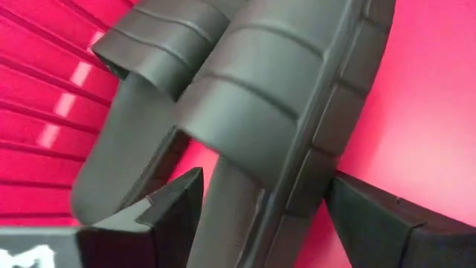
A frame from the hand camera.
Using the camera on my hand, how far up or down is the black slide at 270,104 from where I point, in mm? Format: JSON Count up as positive.
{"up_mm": 37}
distance from camera to the black slide at 270,104, in mm? Format: JSON
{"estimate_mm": 81}
